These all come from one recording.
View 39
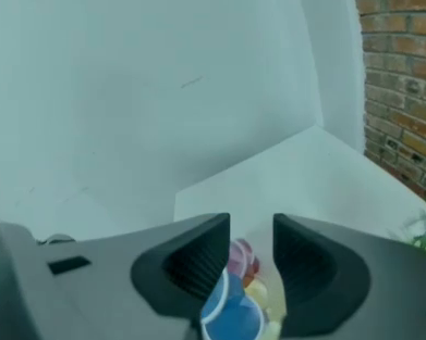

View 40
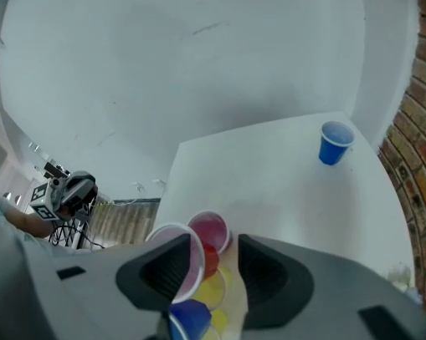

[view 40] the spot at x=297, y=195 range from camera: 0.222 metres
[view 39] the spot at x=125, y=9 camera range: 0.350 metres
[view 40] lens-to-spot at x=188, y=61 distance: 0.332 metres
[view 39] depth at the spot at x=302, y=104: 0.547 metres
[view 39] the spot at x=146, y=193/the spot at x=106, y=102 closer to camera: The spot at x=106, y=102
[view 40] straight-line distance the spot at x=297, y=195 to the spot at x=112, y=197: 2.051 metres
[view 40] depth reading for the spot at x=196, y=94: 0.424 metres
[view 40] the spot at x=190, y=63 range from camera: 0.338 metres
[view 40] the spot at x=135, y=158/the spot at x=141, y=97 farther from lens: The spot at x=135, y=158
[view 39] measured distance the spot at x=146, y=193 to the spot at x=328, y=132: 0.819 metres
